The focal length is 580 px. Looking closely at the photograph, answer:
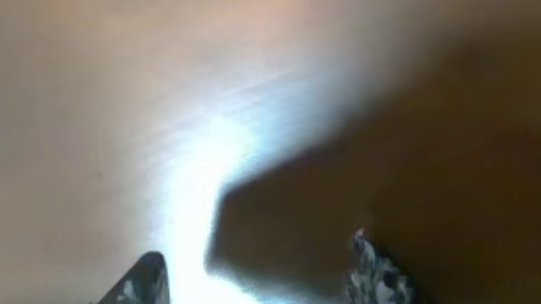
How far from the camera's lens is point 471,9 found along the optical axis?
0.083m

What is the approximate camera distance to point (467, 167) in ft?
0.292

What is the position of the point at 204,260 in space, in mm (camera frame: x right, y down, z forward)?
(-13, 20, 111)

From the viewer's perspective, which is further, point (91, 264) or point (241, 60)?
point (91, 264)

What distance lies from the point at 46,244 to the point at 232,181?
0.049 m

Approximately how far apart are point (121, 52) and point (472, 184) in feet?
0.218

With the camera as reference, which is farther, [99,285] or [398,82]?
[99,285]

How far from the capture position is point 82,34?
11.0 cm

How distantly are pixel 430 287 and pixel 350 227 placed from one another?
16mm

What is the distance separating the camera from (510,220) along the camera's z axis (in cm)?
8.9

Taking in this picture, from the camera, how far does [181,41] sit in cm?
10.2

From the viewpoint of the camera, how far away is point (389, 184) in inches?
3.70

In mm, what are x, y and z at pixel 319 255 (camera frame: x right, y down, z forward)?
(8, 18, 101)

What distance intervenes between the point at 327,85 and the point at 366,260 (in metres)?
0.029

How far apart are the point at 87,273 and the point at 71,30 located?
5.1 cm

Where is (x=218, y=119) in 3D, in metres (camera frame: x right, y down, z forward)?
(-0.009, -0.006, 0.103)

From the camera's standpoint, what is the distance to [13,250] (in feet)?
0.425

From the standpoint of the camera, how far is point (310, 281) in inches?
4.07

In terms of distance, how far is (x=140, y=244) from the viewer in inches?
4.55

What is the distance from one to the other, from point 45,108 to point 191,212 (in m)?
0.039

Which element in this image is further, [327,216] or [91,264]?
[91,264]
